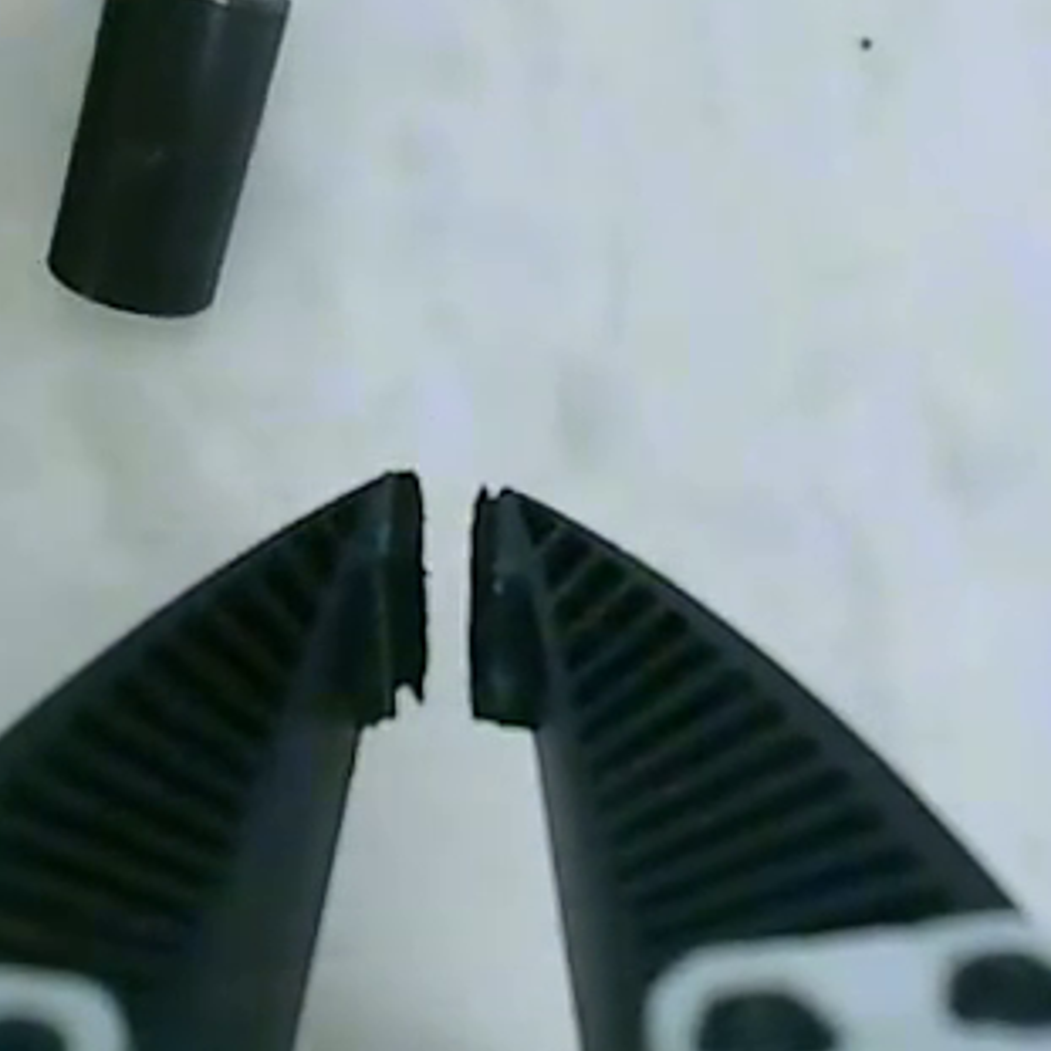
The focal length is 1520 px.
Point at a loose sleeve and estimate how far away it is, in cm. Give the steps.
Pixel: (163, 133)
Edges: (82, 114), (253, 157)
Apparent size = √((253 - 82)² + (157 - 114)²) = 176 px
Real size ≈ 1.7 cm
Distance from the camera = focal length · real size / apparent size = 1520 · 1.7 / 176 = 14.7 cm
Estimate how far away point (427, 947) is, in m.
0.20
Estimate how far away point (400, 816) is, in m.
0.19
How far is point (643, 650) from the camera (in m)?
0.11
